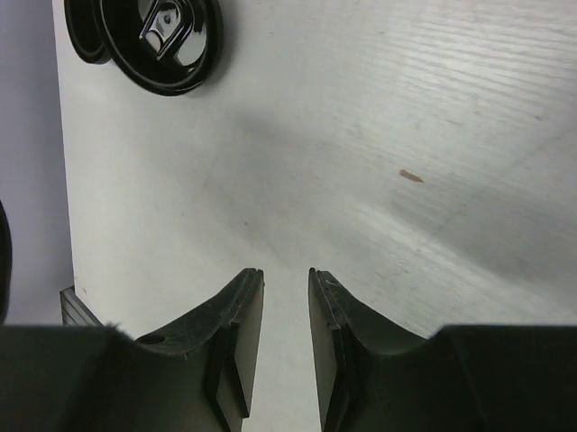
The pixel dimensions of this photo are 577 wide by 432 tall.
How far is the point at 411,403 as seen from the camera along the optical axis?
4.0cm

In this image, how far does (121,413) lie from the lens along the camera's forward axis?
34 mm

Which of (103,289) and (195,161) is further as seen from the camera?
(103,289)

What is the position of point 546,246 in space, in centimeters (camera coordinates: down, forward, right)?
(1.3, 14.7, 10.9)

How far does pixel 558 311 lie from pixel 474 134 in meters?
0.084

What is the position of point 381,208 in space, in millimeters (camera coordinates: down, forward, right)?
(-3, 189, 51)

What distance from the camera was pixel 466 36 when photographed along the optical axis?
14.7 centimetres

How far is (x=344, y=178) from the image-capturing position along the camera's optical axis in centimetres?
19.8

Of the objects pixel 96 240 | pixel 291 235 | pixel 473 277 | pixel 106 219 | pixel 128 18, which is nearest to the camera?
pixel 473 277

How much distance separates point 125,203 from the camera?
359 mm

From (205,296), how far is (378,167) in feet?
0.651

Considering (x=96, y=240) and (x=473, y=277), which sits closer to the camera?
(x=473, y=277)

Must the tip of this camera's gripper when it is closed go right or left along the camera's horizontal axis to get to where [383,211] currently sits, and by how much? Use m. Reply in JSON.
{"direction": "right", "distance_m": 0.054}

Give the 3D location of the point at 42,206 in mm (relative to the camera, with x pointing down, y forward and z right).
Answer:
(-11, 484, -336)

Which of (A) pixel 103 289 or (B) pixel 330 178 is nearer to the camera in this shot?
(B) pixel 330 178

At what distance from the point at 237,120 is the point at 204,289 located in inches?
6.00

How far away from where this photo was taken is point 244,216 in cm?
25.5

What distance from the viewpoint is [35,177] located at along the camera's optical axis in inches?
18.14

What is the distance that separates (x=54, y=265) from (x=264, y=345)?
16.65 inches

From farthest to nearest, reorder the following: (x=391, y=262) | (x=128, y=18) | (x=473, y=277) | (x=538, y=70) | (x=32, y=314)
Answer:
1. (x=32, y=314)
2. (x=128, y=18)
3. (x=391, y=262)
4. (x=473, y=277)
5. (x=538, y=70)

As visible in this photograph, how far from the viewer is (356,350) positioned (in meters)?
0.062

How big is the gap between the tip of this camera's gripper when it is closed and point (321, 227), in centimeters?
7.2

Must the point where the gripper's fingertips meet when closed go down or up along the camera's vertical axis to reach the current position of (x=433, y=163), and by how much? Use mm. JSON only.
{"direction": "up", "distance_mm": 43}

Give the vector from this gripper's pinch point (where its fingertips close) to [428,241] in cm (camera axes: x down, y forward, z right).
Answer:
(-0.5, 2.8, 7.4)

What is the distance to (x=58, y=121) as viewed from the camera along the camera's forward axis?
1.485 ft

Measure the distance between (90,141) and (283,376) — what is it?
1.001 feet

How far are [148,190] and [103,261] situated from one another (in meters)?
0.161
